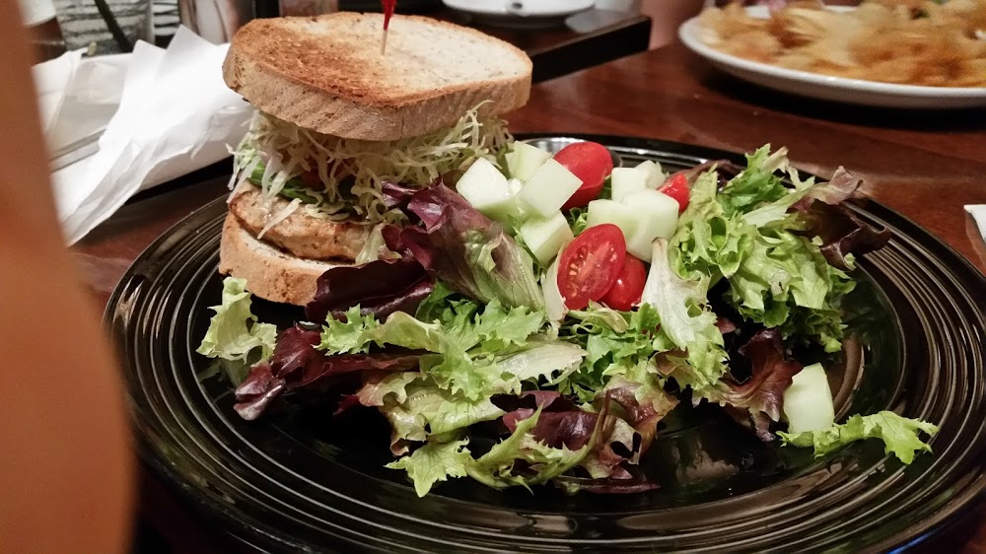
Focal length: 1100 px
Q: distance between the side salad seen at (578,314) and the diced cucumber seen at (809,401), in cm? Round it. Just the number.
Answer: 8
How far is the cherry tomato half seen at (591,264) from where the picture was taken, in cm? Round it. Just the number.
Answer: 38
What is the depth value of the white napkin seen at (155,130), in cm? Round it. Just the number.
Answer: 48
Does the camera see the diced cucumber seen at (809,401) at a greater distance than the toasted bread slice seen at (371,80)?
Answer: no
